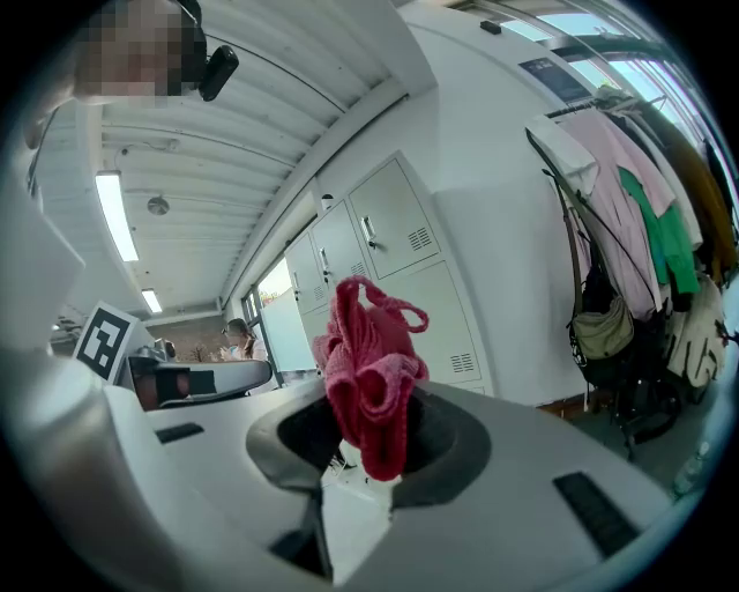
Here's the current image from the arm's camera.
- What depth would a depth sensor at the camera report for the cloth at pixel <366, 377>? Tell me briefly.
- The z-distance from the camera to the cloth at pixel <366, 377> is 78 mm.
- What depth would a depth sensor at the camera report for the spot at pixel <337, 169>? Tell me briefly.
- The z-distance from the camera to the spot at pixel <337, 169> is 1033 mm.
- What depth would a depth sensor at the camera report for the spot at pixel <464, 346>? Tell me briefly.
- The z-distance from the camera to the spot at pixel <464, 346> is 618 mm.
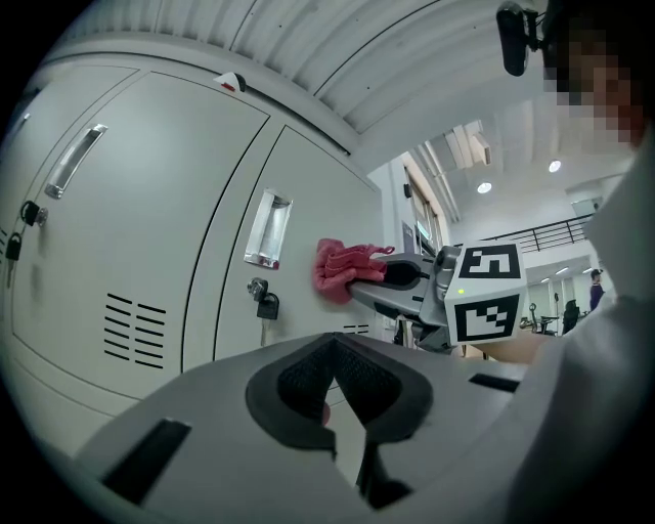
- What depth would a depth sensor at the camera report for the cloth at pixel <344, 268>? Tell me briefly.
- The z-distance from the camera to the cloth at pixel <344, 268> is 179 mm.
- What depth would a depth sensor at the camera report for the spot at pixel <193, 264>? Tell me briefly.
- The z-distance from the camera to the spot at pixel <193, 264> is 124 mm.
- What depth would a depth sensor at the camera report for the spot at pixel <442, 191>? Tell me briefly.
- The z-distance from the camera to the spot at pixel <442, 191> is 3509 mm.
